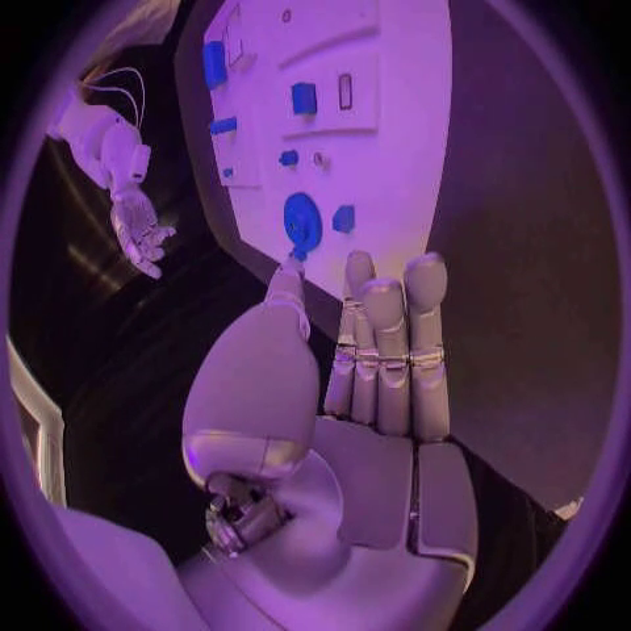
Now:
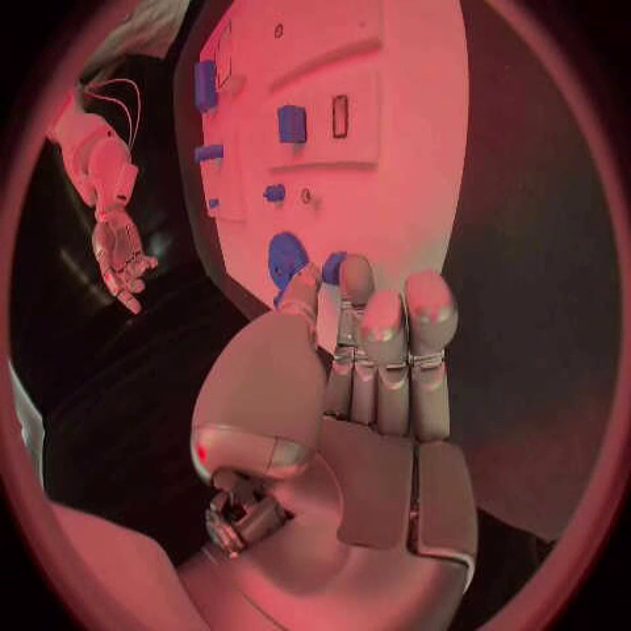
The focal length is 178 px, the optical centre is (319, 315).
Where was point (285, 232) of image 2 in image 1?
[299, 192]
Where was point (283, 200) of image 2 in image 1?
[296, 164]
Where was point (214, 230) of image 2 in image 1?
[228, 198]
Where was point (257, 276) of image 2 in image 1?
[272, 235]
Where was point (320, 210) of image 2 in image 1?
[330, 171]
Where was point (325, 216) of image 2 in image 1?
[334, 175]
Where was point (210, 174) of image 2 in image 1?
[223, 146]
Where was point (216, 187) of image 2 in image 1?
[229, 157]
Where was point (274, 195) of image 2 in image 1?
[288, 160]
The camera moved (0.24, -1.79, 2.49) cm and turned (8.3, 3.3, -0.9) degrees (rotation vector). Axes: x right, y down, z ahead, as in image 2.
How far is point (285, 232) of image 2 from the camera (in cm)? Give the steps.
Match in image 1: (299, 192)
Lens distortion: too large to triangulate
Depth ≈ 17.4 cm
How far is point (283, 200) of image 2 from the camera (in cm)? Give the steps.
Match in image 1: (296, 164)
Lens distortion: too large to triangulate
Depth ≈ 15.9 cm
